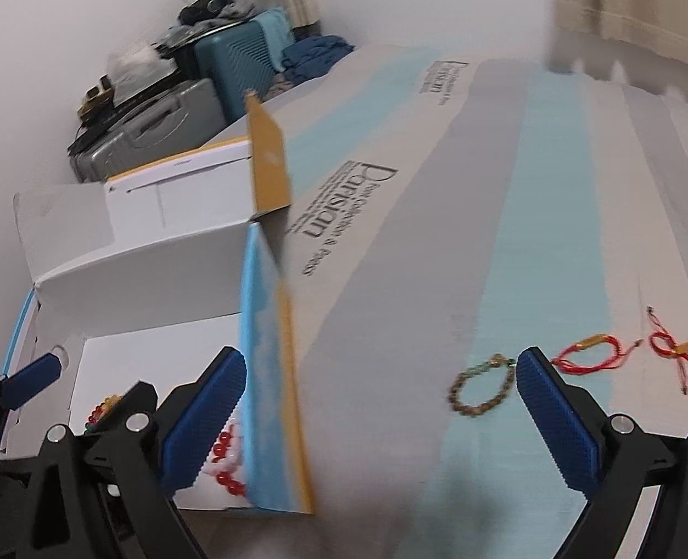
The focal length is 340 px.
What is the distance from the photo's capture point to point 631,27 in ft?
1.503

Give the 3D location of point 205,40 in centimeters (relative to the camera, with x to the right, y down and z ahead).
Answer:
(-44.8, -70.2, 77.1)

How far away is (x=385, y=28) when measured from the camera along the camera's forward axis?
0.945 meters

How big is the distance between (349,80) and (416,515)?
1.016 meters

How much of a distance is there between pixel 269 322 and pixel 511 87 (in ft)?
2.788

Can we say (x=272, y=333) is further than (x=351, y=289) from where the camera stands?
No

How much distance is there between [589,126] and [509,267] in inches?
20.58

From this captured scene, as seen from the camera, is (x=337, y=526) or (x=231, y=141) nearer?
(x=337, y=526)

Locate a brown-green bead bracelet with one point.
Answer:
(483, 387)

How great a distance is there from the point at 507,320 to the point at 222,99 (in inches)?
39.11

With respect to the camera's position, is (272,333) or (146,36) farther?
(146,36)

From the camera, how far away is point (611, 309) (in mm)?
290

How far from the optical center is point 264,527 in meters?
0.228

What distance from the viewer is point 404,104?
73.4 centimetres

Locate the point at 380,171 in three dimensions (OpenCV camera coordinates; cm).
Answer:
(5.9, -18.3, 55.1)

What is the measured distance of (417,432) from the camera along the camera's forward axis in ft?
0.866

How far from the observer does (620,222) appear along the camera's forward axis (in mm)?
374

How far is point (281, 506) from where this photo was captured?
0.173 m
